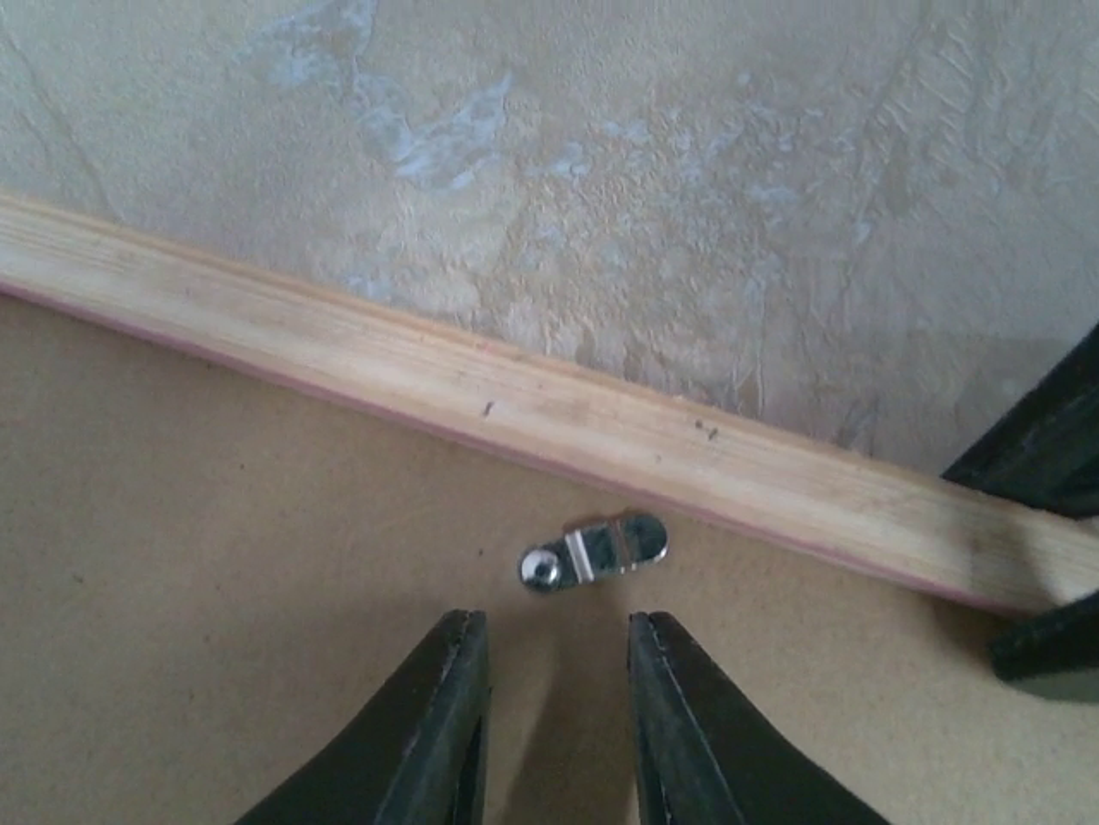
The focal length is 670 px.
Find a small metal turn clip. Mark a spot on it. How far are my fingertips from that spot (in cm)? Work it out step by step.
Where the fingertips would meet: pixel (561, 652), depth ≈ 9.5 cm
Small metal turn clip: pixel (595, 552), depth ≈ 10.3 cm
Forward = object depth − fingertip depth = 10.3 − 9.5 = 0.8 cm
Right of the fingertips ≈ 0.5 cm
Down from the fingertips ≈ -1.3 cm
Distance = √(forward² + right² + down²) = √(0.8² + 0.5² + (-1.3)²) = 1.6 cm
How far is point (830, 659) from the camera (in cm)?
10.2
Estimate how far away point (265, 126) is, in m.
0.13
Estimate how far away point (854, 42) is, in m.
0.14
